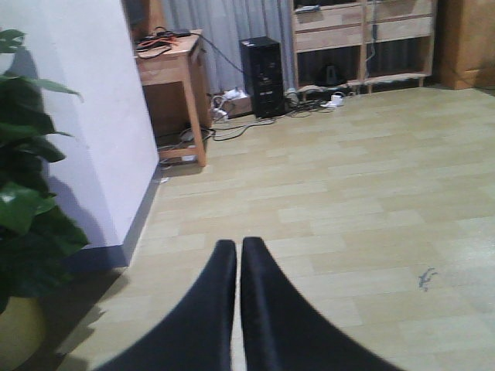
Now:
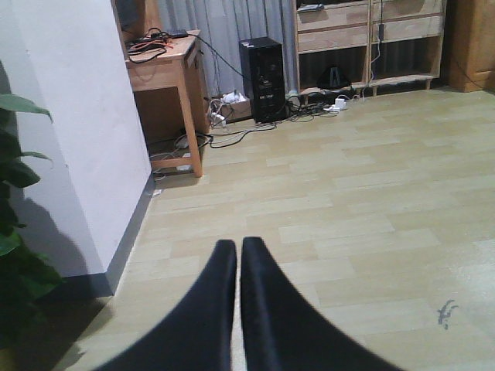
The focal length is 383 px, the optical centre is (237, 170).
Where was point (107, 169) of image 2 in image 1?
[121, 154]
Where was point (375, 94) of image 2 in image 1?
[370, 91]
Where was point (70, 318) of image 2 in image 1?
[89, 286]
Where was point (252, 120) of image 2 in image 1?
[252, 116]
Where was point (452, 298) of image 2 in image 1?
[432, 267]
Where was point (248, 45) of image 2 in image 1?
[248, 44]
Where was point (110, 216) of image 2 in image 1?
[124, 196]
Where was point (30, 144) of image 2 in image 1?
[57, 126]
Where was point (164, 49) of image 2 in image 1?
[169, 47]
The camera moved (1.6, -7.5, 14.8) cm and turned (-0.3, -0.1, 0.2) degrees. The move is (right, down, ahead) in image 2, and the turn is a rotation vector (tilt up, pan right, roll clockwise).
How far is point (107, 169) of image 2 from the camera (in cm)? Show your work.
In image 1: (121, 154)
Lens distortion: small
With the camera's turn undone = (121, 154) rotated by (0.3, 0.1, -0.2) degrees = (122, 152)
Disparity in y = 152 - 169 = -17 px
Pixels from centre = 152 - 170 = -18 px
Depth = (focal length * move down - pixels from centre * move ahead) / disparity = (383 * (-7.5) - (-18) * 14.8) / (-17) = (-2872.5 - (-266.4)) / (-17) = -2606.1 / (-17) = 153.3 cm
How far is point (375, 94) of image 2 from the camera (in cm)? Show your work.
In image 1: (370, 91)
Lens distortion: small
With the camera's turn undone = (370, 91) rotated by (0.3, 0.1, -0.2) degrees = (371, 88)
Disparity in y = 88 - 94 = -6 px, too small to triangulate
Depth by eye ≈ 328.7 cm
